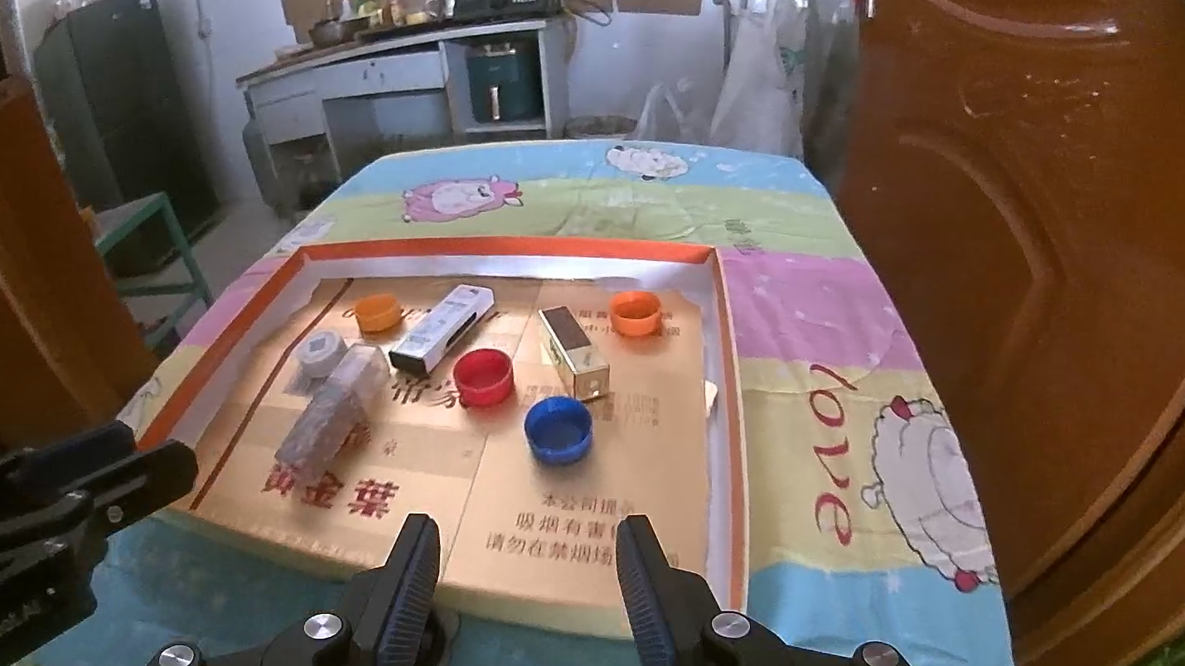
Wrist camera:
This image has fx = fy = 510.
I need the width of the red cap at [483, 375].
I'd estimate 3.0 cm.

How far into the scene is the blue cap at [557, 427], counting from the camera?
Looks like 23.3 cm.

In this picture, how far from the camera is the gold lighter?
The gold lighter sits about 23.8 cm away.

